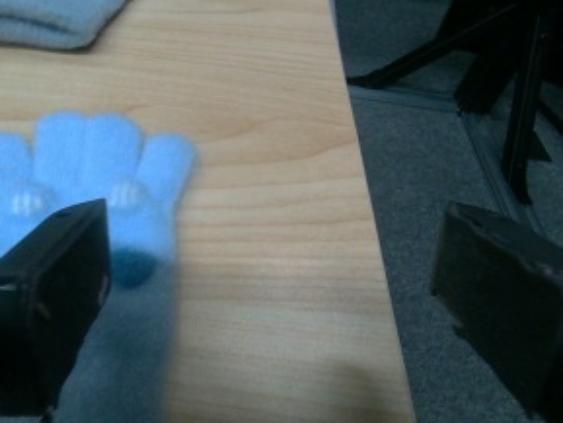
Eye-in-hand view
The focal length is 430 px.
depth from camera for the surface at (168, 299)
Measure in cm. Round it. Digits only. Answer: 11
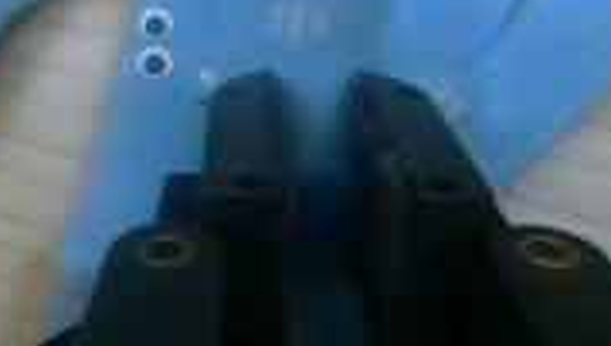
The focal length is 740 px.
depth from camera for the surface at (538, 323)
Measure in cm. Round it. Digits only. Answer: 6
